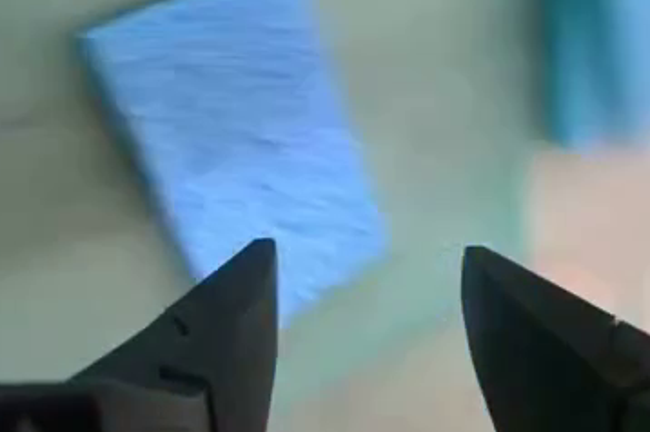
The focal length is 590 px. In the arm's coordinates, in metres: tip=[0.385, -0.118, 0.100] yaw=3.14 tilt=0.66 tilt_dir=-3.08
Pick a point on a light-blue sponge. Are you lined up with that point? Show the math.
Light-blue sponge: pixel (233, 133)
Where the gripper would land if lowered vertically: (215, 179)
Gap right in the picture ≈ 0.007 m
Gap up in the picture ≈ 0.012 m
Picture right, in the arm's axes = (cos(yaw), sin(yaw)) = (cos(3.14), sin(3.14)) = (-1.000, 0.002)
Picture up, in the arm's axes = (-sin(yaw), cos(yaw)) = (-0.002, -1.000)
Move = gap right × picture right + gap up × picture up = 0.007 × (-1.000, 0.002) + 0.012 × (-0.002, -1.000) = (-0.007, -0.012) m
Target = tip + move = (0.385, -0.118) + (-0.007, -0.012) = (0.378, -0.130) m
Length of the move = √((-0.007)² + (-0.012)²) = 0.014 m
Lined up (within 0.02 m)? 0.014 < 0.02, so yes
